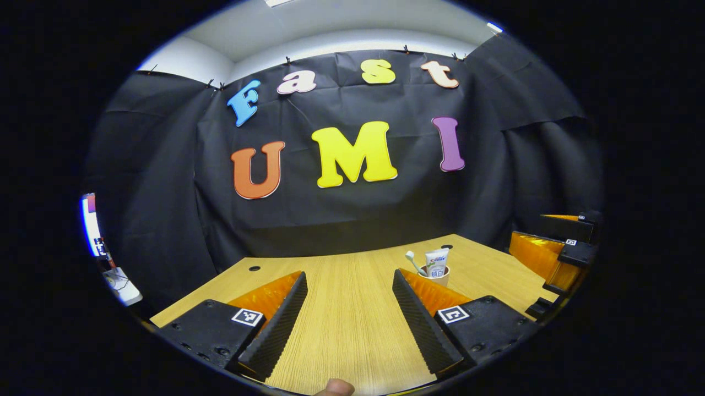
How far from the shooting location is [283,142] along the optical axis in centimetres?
51.8

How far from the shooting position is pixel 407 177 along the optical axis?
487mm

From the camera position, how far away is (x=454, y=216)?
20.40 inches

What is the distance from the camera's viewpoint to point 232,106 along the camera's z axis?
19.16 inches

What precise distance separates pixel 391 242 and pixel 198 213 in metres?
0.722

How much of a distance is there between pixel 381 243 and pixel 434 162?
0.329 meters

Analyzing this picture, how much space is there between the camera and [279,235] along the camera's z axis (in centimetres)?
52.9

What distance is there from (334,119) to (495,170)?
0.540 metres

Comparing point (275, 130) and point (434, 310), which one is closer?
point (434, 310)

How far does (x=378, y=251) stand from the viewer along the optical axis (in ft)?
1.739

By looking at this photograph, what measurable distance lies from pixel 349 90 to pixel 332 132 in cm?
19.1

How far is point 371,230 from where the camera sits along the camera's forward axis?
0.521m

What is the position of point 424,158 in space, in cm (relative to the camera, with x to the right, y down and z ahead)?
(21.9, -15.0, 47.2)

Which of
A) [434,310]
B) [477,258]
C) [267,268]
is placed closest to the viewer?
[434,310]

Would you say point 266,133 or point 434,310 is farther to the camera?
point 266,133

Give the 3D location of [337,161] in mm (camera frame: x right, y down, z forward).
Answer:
(-36, -138, 502)

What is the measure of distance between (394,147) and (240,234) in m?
0.602

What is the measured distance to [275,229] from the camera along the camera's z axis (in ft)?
1.728

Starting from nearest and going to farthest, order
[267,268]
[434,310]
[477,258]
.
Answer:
[434,310] < [477,258] < [267,268]

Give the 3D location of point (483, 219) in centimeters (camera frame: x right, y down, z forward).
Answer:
(45.2, 6.3, 47.1)

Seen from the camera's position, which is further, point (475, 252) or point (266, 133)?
point (266, 133)

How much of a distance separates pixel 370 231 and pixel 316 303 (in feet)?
0.947

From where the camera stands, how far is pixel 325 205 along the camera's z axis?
1.723 feet
